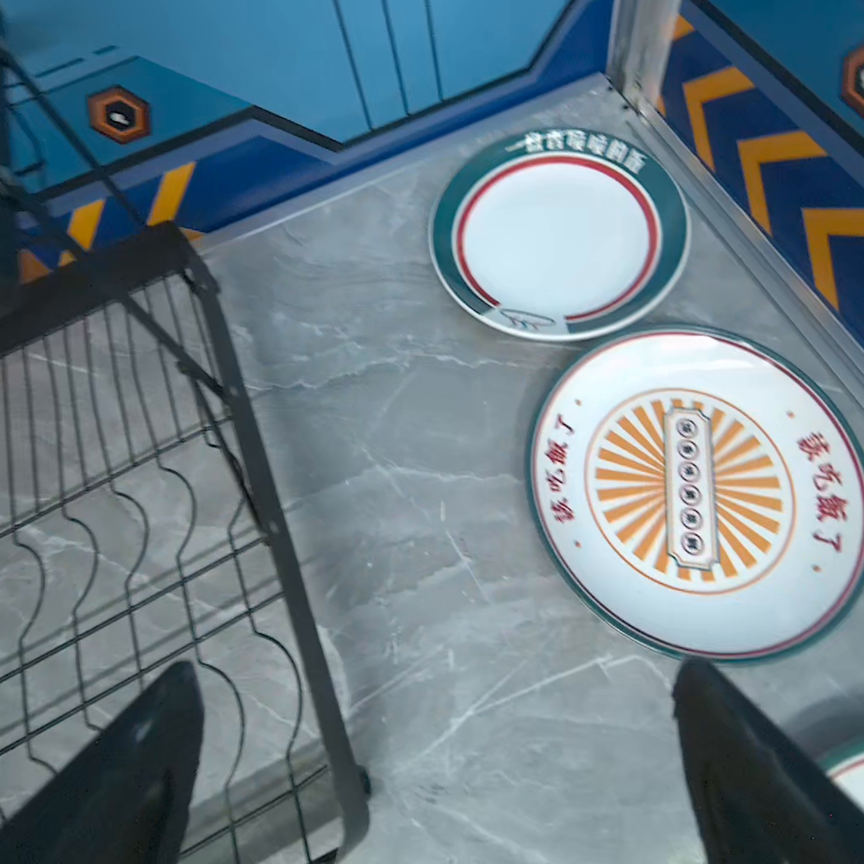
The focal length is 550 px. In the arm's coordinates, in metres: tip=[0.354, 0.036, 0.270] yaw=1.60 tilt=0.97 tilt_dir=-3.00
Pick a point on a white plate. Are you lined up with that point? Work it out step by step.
White plate: at (767, 494)
Going straight down, the gripper lands at: (512, 697)
Offset right in the image ~ 0.165 m
Offset up in the image ~ 0.106 m
Image right, in the arm's axes = (cos(yaw), sin(yaw)) = (cos(1.60), sin(1.60)) = (-0.029, 1.000)
Image up, in the arm's axes = (-sin(yaw), cos(yaw)) = (-1.000, -0.029)
Move = offset right * image right + offset up * image up = 0.165 * (-0.029, 1.000) + 0.106 * (-1.000, -0.029) = (-0.111, 0.162) m
Target = tip + move = (0.354, 0.036) + (-0.111, 0.162) = (0.243, 0.198) m
Distance to move = sqrt((-0.111)**2 + 0.162**2) = 0.196 m
Lined up (within 0.02 m)? 0.196 >= 0.02, so no
